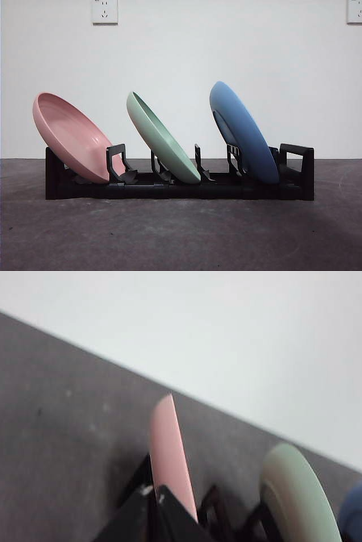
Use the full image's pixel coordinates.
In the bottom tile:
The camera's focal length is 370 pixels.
The forward offset of the pink plate at (171, 459) from the gripper's fingertips along the gripper's axis is fourteen centimetres.
The forward offset of the green plate at (304, 522) from the gripper's fingertips along the gripper's axis is sixteen centimetres.
Centering the tool tip on the green plate at (304, 522) calls for a sideways translation of thirteen centimetres to the right.
With the gripper as reference, the pink plate at (171, 459) sits to the right.
